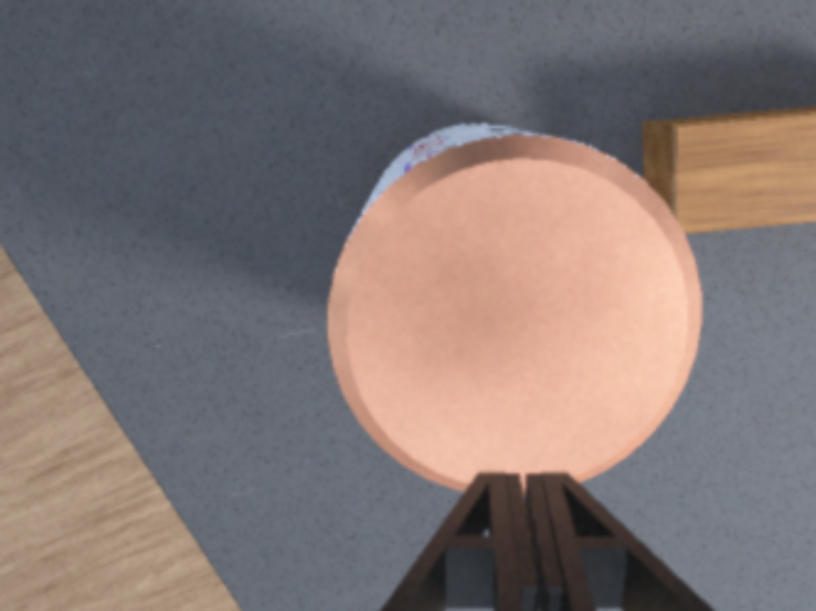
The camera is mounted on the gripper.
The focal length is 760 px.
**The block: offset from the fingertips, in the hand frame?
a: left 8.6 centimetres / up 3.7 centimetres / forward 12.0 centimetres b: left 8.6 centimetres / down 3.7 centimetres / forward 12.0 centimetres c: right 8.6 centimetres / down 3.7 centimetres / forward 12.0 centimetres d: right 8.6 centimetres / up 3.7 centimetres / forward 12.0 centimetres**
d

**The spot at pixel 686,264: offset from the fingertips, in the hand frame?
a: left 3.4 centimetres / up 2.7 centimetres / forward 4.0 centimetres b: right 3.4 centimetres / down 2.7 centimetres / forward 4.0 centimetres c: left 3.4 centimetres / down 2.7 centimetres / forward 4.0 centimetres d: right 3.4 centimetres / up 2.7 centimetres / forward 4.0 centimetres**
d

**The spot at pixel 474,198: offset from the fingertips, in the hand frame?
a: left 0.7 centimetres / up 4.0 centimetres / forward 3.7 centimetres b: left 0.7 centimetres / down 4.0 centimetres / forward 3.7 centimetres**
a

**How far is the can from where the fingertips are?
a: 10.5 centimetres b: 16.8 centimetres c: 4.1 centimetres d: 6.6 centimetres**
c

